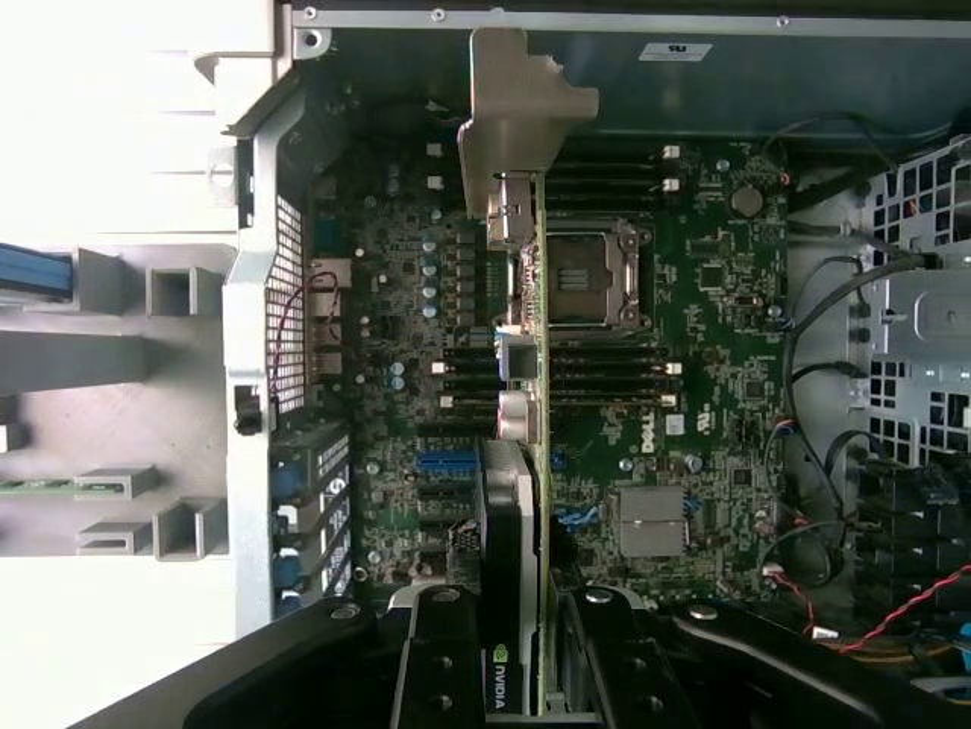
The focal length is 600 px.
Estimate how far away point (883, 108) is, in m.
0.34
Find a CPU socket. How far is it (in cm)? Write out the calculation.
Pixel: (592, 269)
Endpoints: (593, 326), (595, 220)
Size in the image = √((595 - 593)² + (326 - 220)²) = 106 px
Actual size ≈ 6.8 cm
Depth = focal length · actual size / size in the image = 600 · 6.8 / 106 = 38.5 cm
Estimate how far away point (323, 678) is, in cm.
9.2
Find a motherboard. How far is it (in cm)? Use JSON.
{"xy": [639, 310], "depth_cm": 38.9}
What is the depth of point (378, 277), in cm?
37.9
